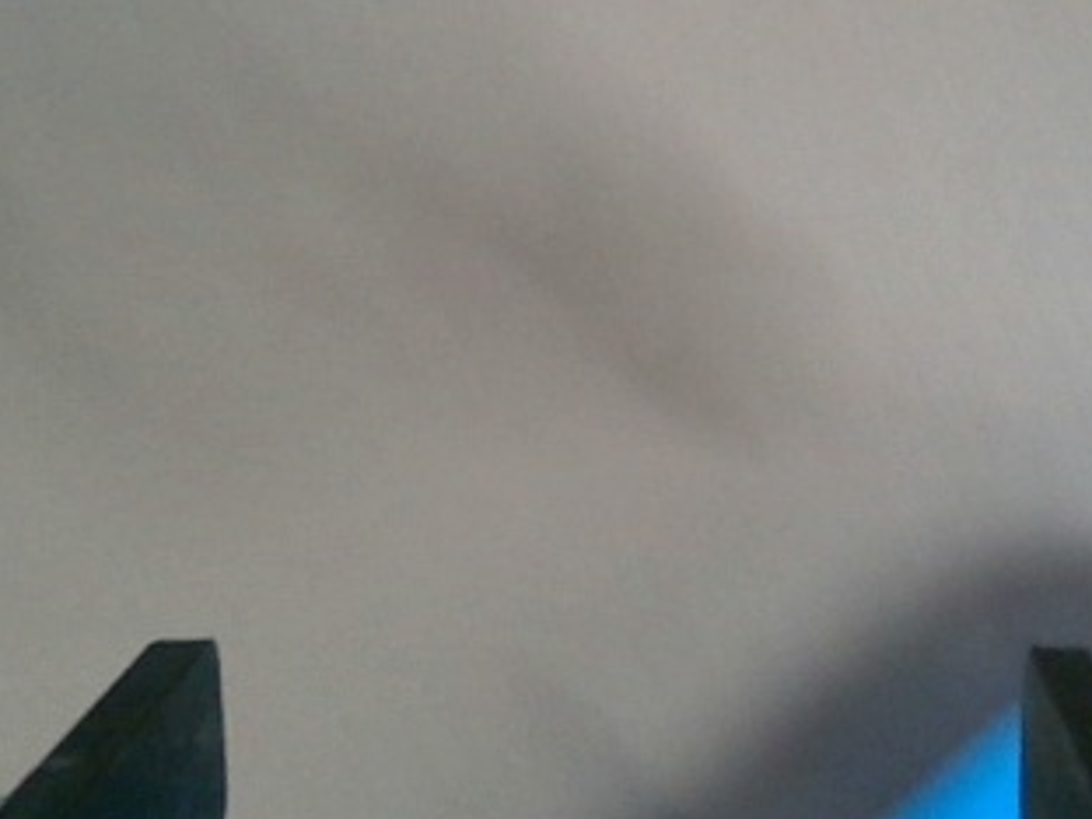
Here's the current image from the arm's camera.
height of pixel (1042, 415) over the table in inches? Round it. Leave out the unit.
0
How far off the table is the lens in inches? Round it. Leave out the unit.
8
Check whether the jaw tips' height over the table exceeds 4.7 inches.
no
